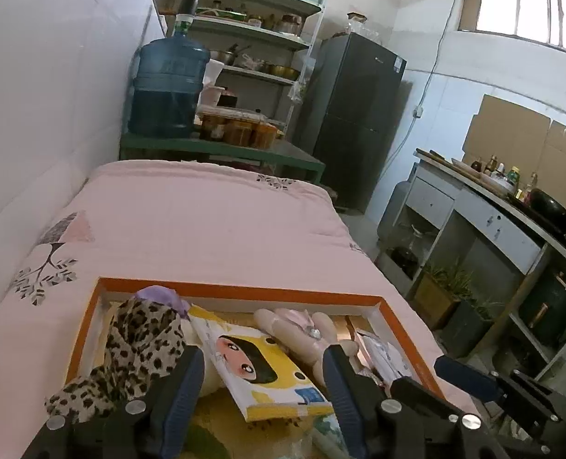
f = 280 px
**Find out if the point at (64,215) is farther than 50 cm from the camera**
no

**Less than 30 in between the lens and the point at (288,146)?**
no

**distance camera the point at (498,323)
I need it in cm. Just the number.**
91.6

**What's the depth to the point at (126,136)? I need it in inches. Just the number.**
35.1

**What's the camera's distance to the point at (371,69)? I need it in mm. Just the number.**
1882

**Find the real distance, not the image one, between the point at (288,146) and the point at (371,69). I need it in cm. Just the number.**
120.7

